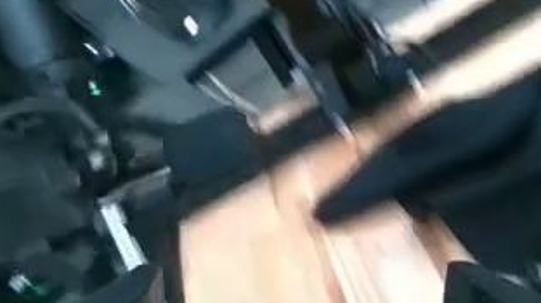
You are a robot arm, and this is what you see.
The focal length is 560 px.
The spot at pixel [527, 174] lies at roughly forty-nine centimetres from the camera.
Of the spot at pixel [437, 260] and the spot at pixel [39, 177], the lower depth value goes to the spot at pixel [39, 177].
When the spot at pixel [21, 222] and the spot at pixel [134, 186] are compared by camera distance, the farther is the spot at pixel [134, 186].
